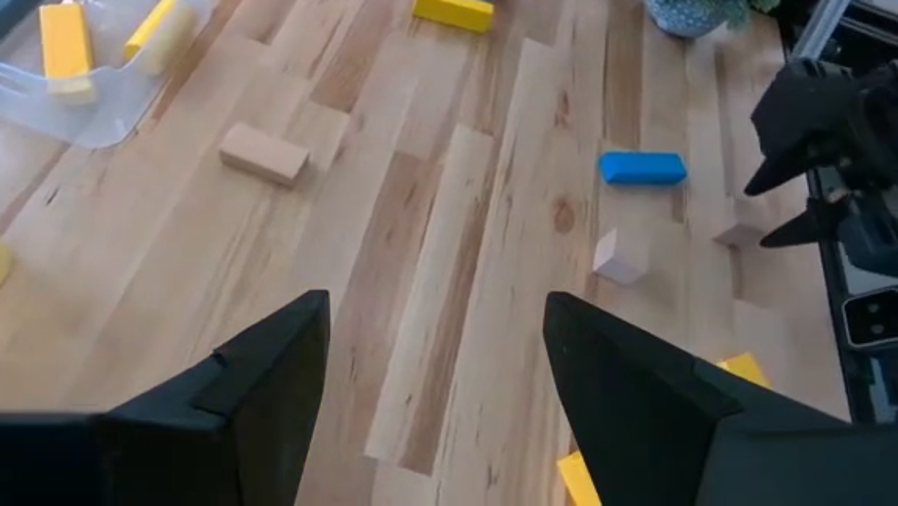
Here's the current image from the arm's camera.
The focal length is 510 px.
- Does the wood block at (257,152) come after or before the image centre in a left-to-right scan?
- Before
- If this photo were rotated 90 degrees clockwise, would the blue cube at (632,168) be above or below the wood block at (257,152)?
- Below
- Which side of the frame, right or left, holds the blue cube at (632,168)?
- Right
